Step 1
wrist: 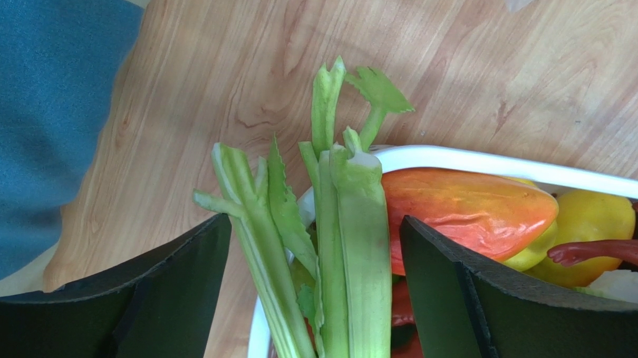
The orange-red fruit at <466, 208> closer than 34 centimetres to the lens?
yep
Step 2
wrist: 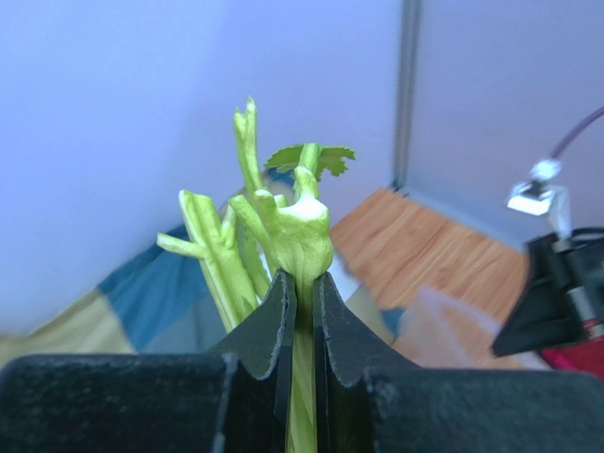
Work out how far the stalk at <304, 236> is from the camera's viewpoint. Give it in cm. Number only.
13.2
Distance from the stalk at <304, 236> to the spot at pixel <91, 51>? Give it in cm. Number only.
43.3
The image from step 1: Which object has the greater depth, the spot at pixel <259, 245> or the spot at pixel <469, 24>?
spot at pixel <469, 24>
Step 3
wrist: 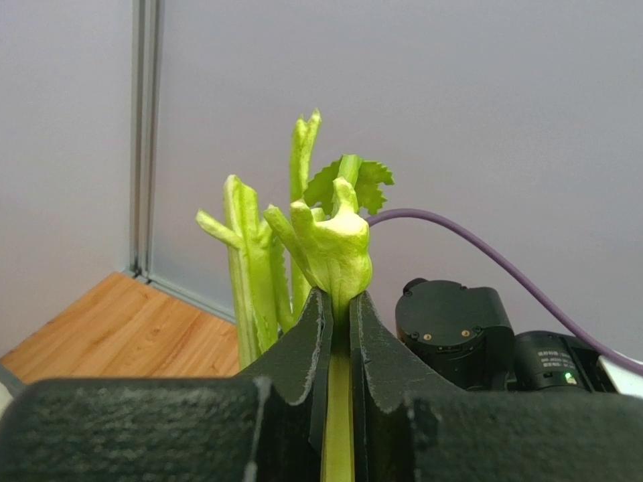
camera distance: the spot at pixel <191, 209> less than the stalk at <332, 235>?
nope
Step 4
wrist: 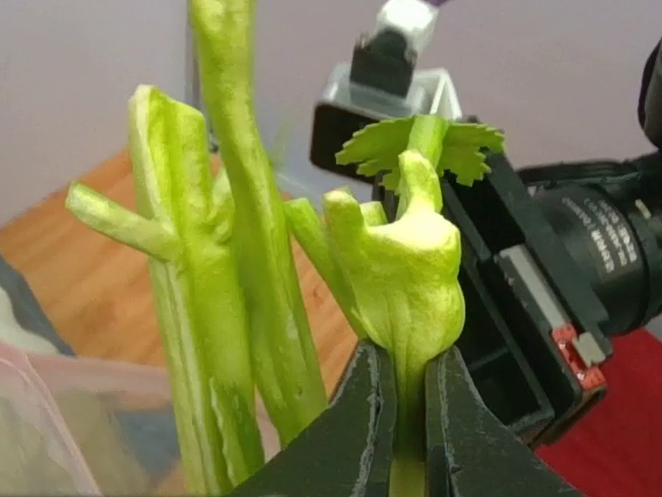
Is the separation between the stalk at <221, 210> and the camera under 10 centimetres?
nope
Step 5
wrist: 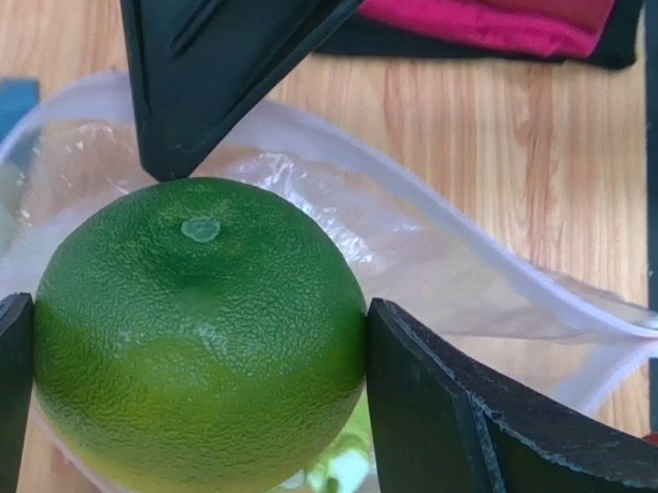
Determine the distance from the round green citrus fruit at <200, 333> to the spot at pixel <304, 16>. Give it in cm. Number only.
8.1
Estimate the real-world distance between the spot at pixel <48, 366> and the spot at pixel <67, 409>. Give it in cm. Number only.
0.9
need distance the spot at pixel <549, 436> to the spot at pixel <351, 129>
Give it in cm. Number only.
42.0
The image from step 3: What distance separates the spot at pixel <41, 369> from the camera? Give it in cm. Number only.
66.6
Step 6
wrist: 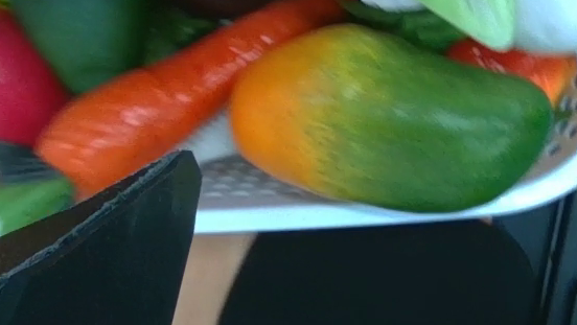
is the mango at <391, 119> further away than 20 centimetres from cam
yep
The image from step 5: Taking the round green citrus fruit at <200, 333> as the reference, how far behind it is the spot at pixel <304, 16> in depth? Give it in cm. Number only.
3.2
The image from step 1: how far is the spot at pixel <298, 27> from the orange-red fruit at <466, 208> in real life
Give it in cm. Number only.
14.7
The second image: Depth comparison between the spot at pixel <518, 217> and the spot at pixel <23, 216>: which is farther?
spot at pixel <518, 217>
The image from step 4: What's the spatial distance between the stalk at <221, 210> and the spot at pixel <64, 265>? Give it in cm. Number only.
61.4
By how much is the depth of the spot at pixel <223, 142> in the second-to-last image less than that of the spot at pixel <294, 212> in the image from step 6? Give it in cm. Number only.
8.8
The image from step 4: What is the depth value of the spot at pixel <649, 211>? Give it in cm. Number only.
24.8
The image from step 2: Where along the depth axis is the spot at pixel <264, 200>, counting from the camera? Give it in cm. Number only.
13.1
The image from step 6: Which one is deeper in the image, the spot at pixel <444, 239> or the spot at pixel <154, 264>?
spot at pixel <444, 239>
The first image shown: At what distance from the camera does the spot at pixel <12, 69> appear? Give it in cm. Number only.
12.1
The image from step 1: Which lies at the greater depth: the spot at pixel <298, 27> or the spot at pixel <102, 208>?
spot at pixel <102, 208>
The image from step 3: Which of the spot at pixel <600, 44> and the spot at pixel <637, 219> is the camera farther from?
spot at pixel <637, 219>
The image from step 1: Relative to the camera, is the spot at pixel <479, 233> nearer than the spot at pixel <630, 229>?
yep
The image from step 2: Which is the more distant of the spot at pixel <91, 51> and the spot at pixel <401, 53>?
spot at pixel <401, 53>
